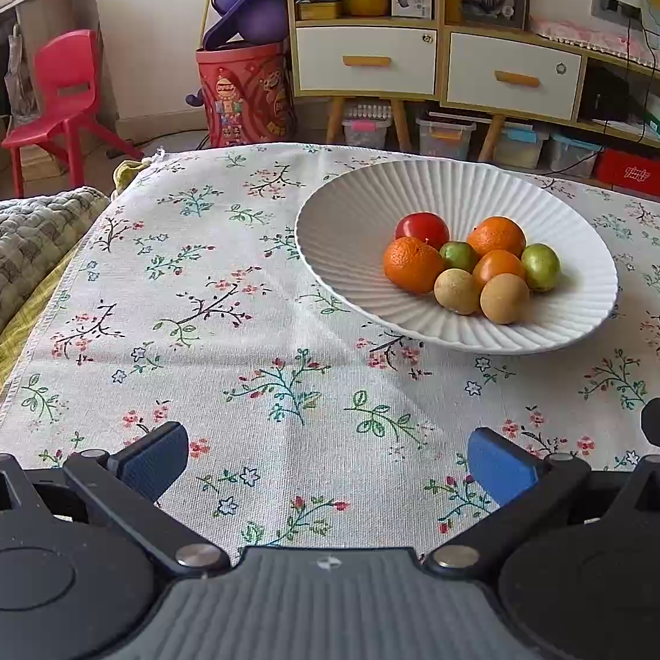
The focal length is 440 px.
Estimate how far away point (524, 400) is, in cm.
22.1
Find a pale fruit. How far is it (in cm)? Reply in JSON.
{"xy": [454, 290], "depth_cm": 23.4}
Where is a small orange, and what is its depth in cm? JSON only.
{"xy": [411, 263], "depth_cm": 24.2}
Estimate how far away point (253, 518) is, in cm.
17.9
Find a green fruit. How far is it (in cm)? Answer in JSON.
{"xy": [542, 266], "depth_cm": 24.0}
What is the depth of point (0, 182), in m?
1.340
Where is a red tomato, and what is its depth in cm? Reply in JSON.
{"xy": [424, 226], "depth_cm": 27.7}
